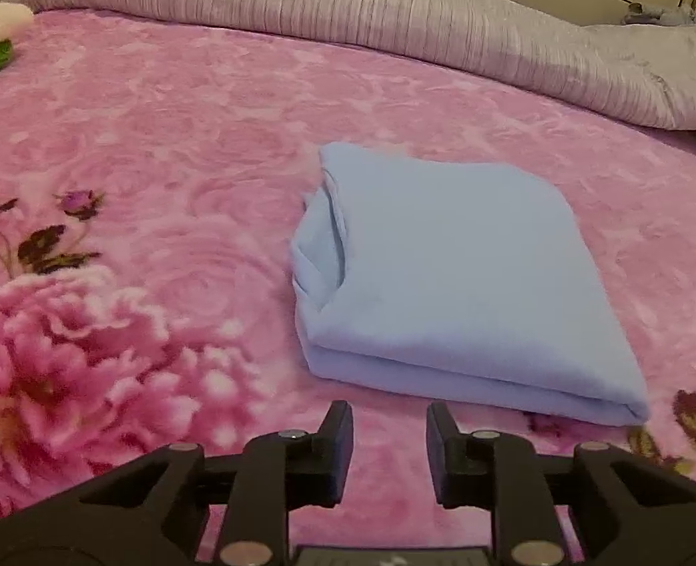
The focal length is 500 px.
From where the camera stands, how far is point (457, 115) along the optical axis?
0.659m

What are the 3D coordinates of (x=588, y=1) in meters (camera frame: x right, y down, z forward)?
(1.052, -1.291, 1.816)

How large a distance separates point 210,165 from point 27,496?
0.315m

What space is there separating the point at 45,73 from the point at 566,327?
68.4 cm

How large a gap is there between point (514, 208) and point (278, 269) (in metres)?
0.201

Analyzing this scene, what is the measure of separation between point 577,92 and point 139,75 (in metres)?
0.734

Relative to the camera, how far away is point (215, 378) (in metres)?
0.255

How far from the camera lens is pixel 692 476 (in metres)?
0.251

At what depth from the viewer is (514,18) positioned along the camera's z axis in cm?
86.8

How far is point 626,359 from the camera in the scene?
0.289 meters

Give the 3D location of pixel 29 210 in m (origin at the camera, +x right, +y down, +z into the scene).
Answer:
(-0.246, -0.057, 0.326)

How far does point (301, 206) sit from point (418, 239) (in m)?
0.119

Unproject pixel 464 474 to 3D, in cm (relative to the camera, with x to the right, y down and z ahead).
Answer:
(2.3, 3.8, 9.3)

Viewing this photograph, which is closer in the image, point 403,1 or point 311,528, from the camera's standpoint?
point 311,528

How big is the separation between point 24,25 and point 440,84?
65.3cm

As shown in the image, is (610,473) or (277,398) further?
(277,398)

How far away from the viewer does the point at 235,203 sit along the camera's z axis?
387 mm

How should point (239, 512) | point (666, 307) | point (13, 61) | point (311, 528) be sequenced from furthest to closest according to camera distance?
point (13, 61) → point (666, 307) → point (311, 528) → point (239, 512)

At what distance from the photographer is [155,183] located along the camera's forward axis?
0.388m

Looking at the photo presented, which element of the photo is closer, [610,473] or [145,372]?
[610,473]

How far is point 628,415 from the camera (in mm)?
268

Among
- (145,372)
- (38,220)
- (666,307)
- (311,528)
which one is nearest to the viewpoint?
(311,528)

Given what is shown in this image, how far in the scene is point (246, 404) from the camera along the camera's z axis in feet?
0.813
